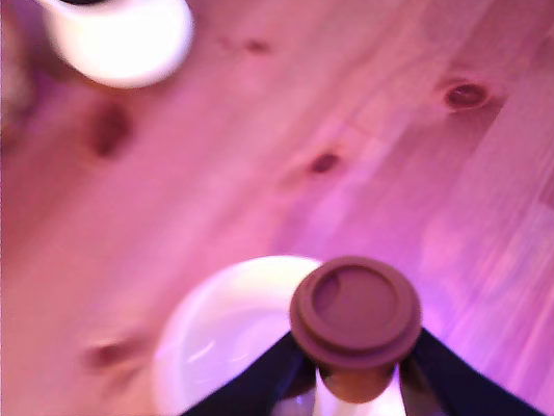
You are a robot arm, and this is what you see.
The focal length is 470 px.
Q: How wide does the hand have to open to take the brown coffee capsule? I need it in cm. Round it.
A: 3 cm.
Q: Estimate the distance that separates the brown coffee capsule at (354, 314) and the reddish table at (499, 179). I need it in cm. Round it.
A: 22 cm.
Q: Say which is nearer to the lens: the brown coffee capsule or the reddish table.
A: The brown coffee capsule.
